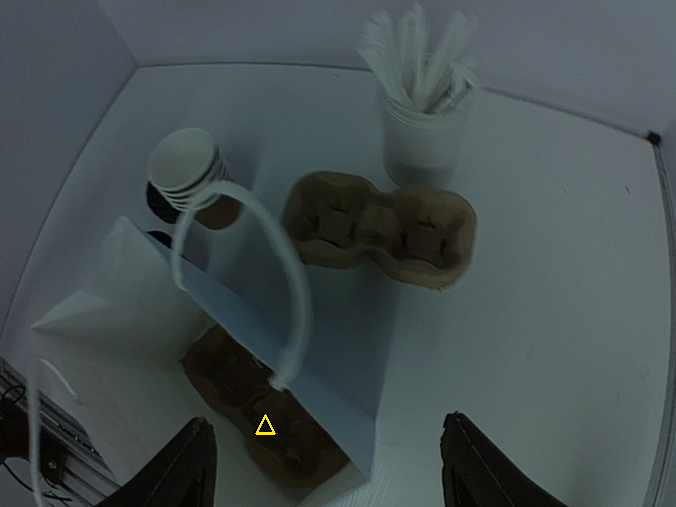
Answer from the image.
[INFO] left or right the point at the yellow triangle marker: left
